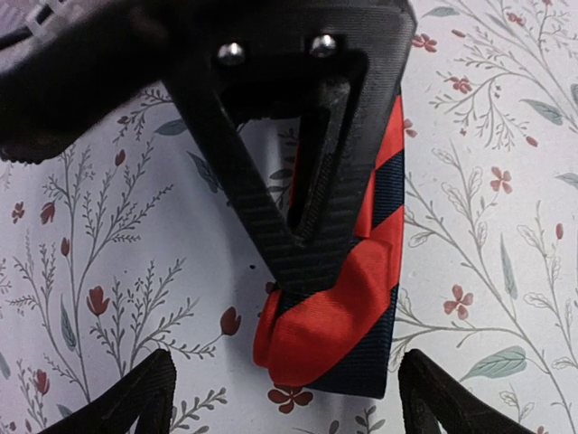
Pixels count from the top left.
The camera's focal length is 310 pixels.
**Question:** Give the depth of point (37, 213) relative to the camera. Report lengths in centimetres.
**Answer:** About 15.8 cm from the camera.

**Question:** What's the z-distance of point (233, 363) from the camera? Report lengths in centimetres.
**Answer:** 11.7 cm from the camera.

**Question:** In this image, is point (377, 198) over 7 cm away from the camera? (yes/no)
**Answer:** yes

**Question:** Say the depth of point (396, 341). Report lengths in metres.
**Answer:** Looks like 0.111 m.

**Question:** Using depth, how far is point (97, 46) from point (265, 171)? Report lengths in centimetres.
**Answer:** 9.1 cm or so.

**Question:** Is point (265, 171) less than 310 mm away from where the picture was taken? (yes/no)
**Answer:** yes

